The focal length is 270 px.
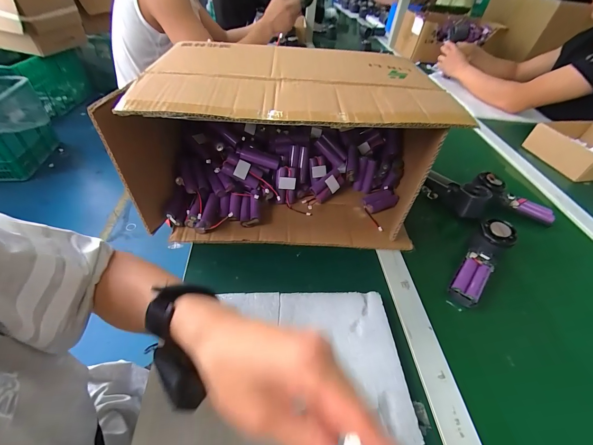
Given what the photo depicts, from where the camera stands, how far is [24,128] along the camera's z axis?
5.126ft

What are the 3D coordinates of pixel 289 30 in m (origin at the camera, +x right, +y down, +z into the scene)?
(-0.027, -0.707, 1.001)

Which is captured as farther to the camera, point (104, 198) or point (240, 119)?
point (104, 198)

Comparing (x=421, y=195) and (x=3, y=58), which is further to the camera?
(x=3, y=58)

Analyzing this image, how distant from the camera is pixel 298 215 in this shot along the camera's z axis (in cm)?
47.9

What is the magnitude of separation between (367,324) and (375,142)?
351 millimetres

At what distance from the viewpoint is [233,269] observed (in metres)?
0.40

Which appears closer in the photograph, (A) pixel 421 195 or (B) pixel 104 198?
(A) pixel 421 195

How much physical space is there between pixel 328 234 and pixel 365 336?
0.566 ft

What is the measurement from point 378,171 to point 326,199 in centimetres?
11.4

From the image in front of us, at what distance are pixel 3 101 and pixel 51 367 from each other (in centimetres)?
188.3

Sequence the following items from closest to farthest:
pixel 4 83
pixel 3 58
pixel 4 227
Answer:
1. pixel 4 227
2. pixel 4 83
3. pixel 3 58

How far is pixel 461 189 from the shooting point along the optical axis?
524 millimetres

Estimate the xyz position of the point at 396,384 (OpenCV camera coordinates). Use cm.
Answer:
(11.4, 18.3, 30.8)

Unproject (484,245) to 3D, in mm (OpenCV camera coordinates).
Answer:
(307, 37, 444)

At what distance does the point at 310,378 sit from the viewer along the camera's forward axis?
0.15 metres

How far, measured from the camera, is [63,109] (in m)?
2.06

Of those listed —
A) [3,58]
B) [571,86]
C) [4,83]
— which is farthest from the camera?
[3,58]

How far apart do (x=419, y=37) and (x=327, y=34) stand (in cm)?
53.9

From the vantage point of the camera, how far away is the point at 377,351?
0.33 metres

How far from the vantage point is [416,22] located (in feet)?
3.92

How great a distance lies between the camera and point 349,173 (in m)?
0.51

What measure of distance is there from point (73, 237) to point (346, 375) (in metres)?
0.30
